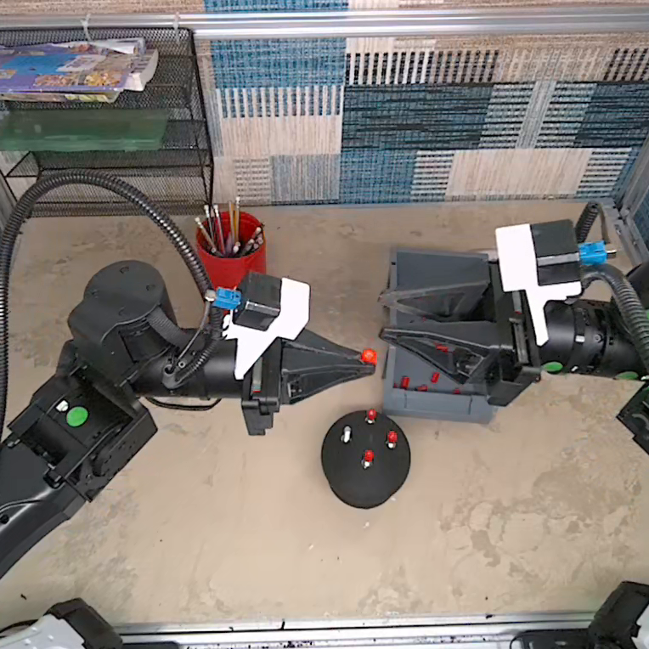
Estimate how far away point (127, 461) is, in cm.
49.2
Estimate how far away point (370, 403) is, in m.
0.966
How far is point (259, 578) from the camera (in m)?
0.820
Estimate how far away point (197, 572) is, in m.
0.828
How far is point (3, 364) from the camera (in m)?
0.485
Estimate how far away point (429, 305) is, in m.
0.498
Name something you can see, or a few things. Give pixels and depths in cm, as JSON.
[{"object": "colourful book on shelf", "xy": [87, 70], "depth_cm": 83.6}, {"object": "black dome screw fixture", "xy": [367, 454], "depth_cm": 78.4}]
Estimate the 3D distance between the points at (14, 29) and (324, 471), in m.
0.766
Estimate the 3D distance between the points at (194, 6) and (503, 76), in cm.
50.9
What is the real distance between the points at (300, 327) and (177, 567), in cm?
53.8
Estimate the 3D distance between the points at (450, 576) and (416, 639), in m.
0.085
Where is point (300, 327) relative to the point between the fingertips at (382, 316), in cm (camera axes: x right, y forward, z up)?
-6.1, -3.0, -0.5
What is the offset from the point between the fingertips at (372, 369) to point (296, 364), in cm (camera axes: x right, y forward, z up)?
-6.1, -2.9, 0.8
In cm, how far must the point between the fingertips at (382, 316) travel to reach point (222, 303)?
12.0
